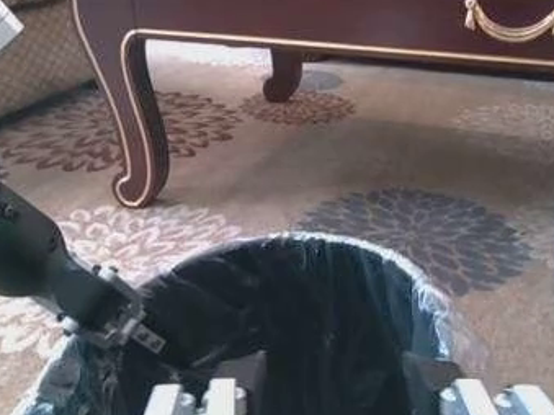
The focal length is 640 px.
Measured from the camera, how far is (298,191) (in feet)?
3.988

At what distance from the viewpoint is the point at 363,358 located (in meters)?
0.350

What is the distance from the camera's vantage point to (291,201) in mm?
1170

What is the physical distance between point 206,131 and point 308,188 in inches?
15.73

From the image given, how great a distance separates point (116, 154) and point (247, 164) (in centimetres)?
28.8

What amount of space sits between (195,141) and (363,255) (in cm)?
114.3

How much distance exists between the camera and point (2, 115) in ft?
4.913

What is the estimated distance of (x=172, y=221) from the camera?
1.107 meters

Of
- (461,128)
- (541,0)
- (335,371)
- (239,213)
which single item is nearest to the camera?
(335,371)

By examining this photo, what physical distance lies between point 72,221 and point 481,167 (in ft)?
2.635

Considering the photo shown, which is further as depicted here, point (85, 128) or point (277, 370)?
point (85, 128)

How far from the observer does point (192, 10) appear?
956 mm

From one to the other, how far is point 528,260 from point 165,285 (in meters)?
0.736

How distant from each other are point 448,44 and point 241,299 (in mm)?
580

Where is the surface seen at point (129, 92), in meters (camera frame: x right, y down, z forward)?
(-0.239, -0.188, 1.063)

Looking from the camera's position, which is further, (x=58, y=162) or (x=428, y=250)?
(x=58, y=162)

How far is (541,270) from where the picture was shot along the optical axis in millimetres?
941

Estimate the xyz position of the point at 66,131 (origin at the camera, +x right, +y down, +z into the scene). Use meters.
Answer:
(-0.492, -0.177, 1.525)

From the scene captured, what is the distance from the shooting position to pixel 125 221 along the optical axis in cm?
110.9

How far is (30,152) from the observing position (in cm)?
140.5

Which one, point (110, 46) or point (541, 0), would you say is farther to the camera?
point (110, 46)

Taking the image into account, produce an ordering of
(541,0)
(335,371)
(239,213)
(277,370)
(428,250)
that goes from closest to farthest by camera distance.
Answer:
(335,371) → (277,370) → (541,0) → (428,250) → (239,213)

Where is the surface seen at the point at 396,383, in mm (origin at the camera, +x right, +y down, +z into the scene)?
(64, 94, 336)
